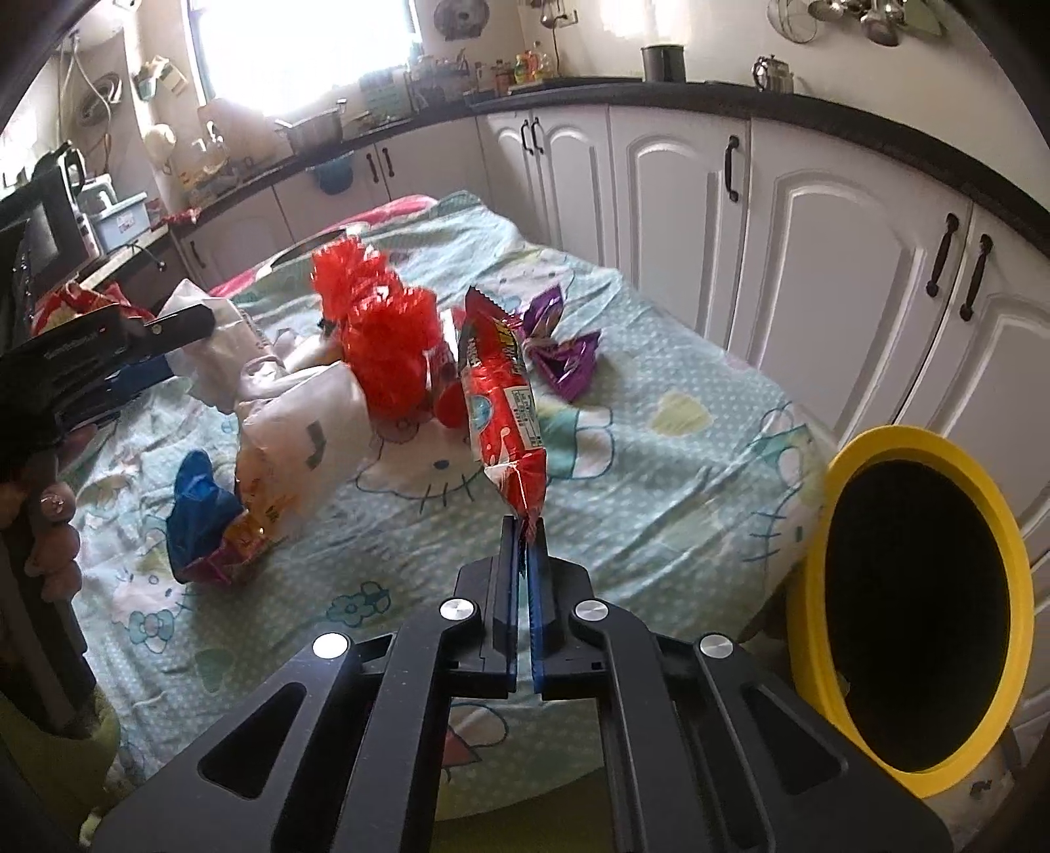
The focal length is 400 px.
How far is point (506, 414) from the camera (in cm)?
13.0
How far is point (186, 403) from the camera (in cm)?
28.5
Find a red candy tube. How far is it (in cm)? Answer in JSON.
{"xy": [504, 424], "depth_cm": 12.7}
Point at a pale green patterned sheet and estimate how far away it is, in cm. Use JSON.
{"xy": [687, 475], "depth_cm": 16.9}
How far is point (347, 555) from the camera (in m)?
0.167
